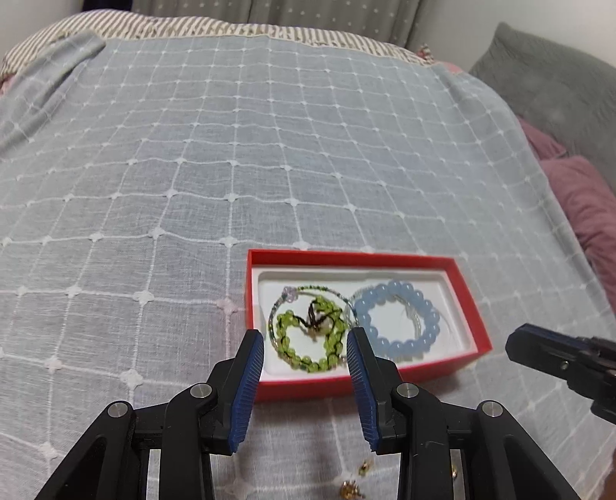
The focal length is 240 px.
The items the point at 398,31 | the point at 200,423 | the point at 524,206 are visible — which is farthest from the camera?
the point at 398,31

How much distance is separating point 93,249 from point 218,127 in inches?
11.95

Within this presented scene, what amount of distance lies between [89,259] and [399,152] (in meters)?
0.535

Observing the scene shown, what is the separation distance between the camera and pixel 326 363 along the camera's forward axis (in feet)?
0.558

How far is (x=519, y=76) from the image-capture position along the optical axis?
33.67 inches

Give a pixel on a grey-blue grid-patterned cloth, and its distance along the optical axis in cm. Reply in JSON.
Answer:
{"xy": [193, 173], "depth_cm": 32.4}

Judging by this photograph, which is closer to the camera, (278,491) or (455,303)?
(278,491)

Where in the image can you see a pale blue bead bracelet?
[397, 317]

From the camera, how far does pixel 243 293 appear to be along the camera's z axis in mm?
233

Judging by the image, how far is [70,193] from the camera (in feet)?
0.849

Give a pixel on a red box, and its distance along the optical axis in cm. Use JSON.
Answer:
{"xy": [468, 296], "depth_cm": 21.3}

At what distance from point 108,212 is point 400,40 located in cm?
238.0

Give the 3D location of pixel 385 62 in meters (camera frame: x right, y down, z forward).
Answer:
(0.226, -0.571, 0.661)

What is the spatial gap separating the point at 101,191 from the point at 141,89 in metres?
0.401

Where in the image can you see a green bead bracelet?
(308,335)

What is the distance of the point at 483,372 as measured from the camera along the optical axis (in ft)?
0.731

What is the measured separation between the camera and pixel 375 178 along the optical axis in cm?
41.6

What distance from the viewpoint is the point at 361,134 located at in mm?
526

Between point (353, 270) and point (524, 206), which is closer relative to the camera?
point (353, 270)

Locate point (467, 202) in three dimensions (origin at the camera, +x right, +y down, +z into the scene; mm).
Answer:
(280, -99, 438)

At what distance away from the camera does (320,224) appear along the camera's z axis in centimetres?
30.9
